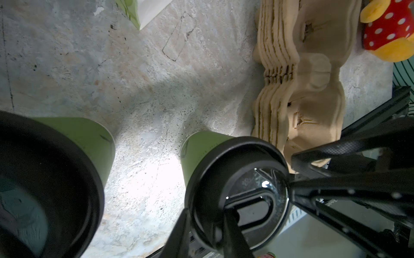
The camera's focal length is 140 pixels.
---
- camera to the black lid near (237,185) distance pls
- About 87 millimetres.
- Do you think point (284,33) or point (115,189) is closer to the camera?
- That would be point (284,33).
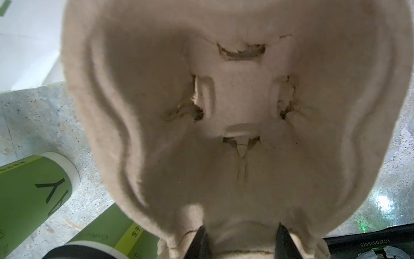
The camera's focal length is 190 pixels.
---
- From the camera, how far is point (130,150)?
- Close to 77 millimetres.
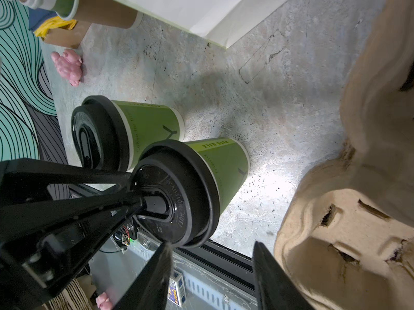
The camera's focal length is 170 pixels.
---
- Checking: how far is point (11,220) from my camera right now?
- About 92 millimetres.
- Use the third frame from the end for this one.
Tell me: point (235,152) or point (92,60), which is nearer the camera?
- Point (235,152) is closest.
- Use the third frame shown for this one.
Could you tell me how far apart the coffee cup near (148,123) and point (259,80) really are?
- Straight line: 135 millimetres.
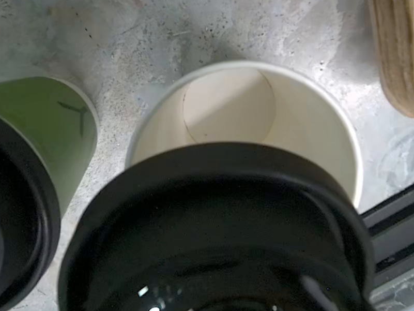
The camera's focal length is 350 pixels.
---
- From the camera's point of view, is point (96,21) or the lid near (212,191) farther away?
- Point (96,21) sits farther back.
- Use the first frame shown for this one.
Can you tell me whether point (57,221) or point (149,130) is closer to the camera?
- Going with point (57,221).
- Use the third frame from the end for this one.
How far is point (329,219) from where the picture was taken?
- Roughly 74 millimetres from the viewpoint.
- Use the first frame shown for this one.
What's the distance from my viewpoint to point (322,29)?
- It's about 176 millimetres away.
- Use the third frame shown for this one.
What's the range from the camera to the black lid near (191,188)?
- 121 millimetres or so.
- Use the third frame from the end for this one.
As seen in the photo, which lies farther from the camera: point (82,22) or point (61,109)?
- Point (61,109) is further.
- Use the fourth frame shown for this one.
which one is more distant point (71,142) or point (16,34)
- Point (16,34), by depth.
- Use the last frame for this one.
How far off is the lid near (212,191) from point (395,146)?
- roughly 204 millimetres
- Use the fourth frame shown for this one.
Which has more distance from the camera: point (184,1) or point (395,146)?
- Point (395,146), it's more distant.
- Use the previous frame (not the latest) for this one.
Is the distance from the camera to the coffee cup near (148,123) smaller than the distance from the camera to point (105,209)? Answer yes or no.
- no
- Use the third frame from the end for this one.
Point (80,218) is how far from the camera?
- Point (80,218) sits about 316 millimetres away.
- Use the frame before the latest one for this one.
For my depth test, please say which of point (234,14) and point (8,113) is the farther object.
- Looks like point (8,113).
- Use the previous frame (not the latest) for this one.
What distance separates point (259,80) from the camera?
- 189 millimetres.
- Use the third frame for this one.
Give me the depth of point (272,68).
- That's 179 millimetres.
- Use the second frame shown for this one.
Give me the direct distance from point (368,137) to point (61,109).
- Roughly 298 millimetres.
